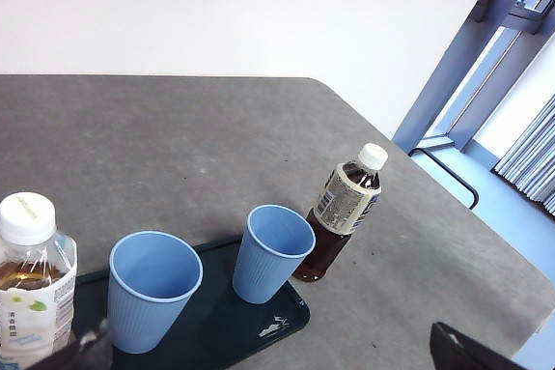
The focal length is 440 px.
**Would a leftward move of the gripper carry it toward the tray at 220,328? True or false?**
True

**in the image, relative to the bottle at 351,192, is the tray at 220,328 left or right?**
Left

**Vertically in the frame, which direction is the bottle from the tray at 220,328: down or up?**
Up

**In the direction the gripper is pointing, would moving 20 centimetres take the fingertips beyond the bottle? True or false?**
False

